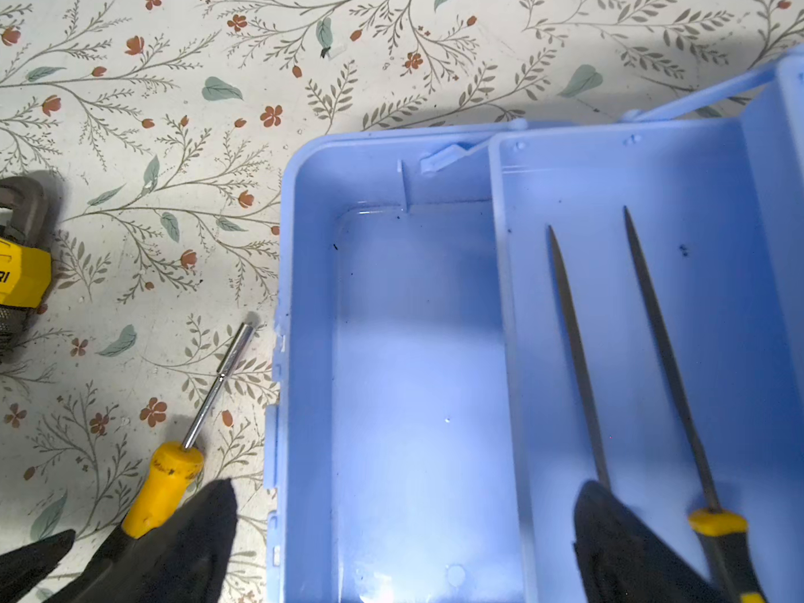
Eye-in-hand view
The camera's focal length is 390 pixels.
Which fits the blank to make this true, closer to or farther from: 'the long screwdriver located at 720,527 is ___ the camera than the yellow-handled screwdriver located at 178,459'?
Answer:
Closer to
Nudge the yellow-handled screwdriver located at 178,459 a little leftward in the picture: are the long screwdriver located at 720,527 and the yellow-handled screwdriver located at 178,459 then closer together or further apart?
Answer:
Further apart
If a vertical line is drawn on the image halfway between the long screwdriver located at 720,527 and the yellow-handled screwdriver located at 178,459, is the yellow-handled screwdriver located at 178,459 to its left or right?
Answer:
Left
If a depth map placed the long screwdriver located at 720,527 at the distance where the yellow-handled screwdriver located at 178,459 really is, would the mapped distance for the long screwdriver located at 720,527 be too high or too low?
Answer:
Too high
